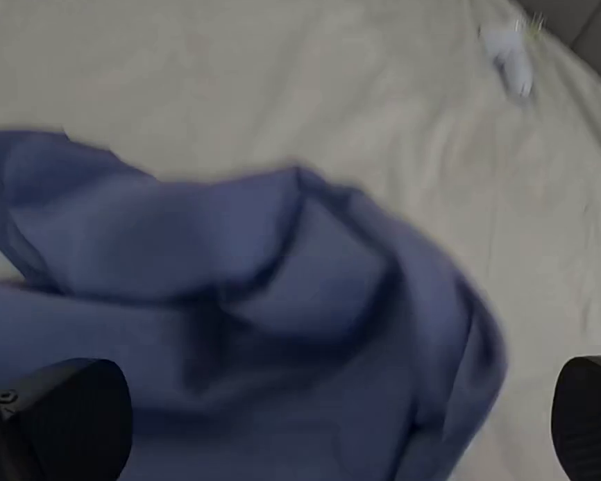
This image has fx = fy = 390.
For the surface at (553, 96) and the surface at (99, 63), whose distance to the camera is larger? Ranking the surface at (553, 96) and the surface at (99, 63) by depth, the farther comes out as the surface at (553, 96).
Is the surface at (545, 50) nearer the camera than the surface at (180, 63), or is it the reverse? Of the surface at (545, 50) and the surface at (180, 63), the one in front from the camera's view is the surface at (180, 63).
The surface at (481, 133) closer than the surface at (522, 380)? no
